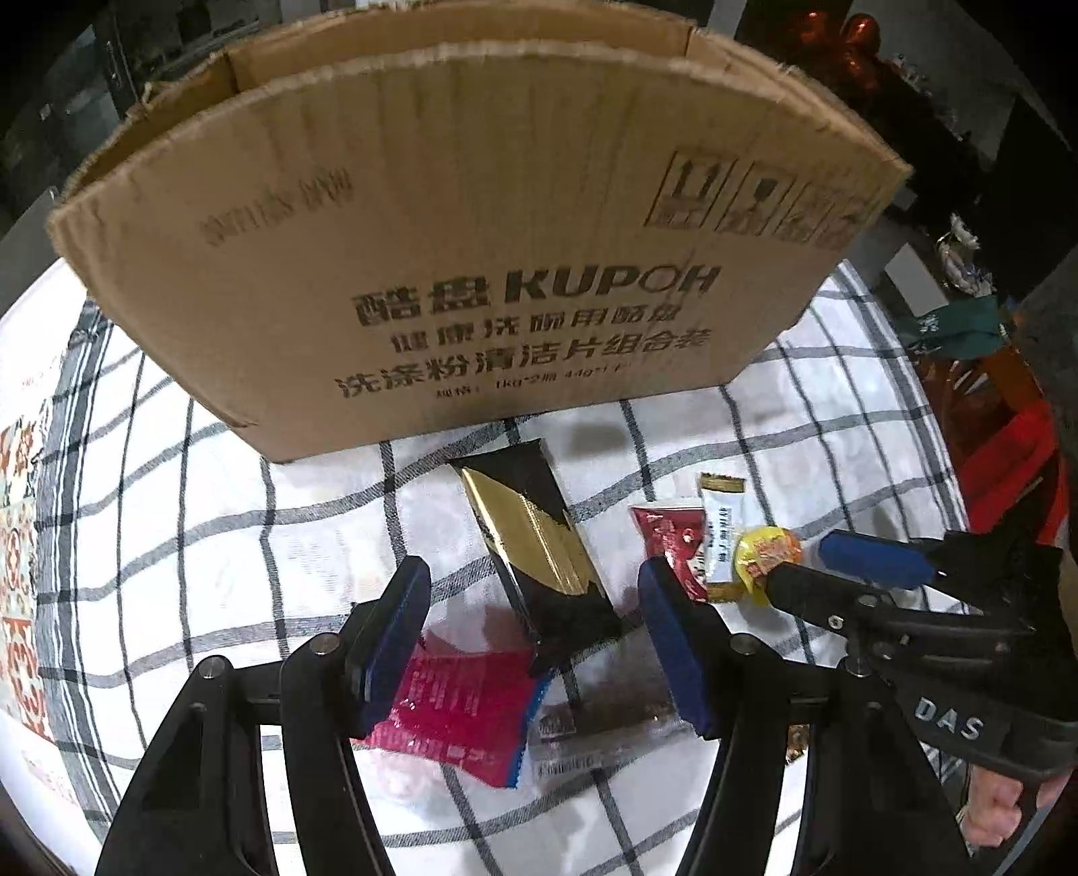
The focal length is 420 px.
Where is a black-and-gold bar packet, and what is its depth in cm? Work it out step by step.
Position in the image: (548, 576)
Endpoints: (496, 566), (578, 535)
Size in the image = sqrt((578 - 496)**2 + (566 - 535)**2) = 88 px
True size ~ 3.3 cm
Depth = focal length * true size / size in the image = 420 * 3.3 / 88 = 15.8 cm
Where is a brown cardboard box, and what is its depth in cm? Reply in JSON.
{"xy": [376, 223], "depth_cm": 6.9}
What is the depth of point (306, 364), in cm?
10.5
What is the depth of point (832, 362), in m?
0.226
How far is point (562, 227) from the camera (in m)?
0.083
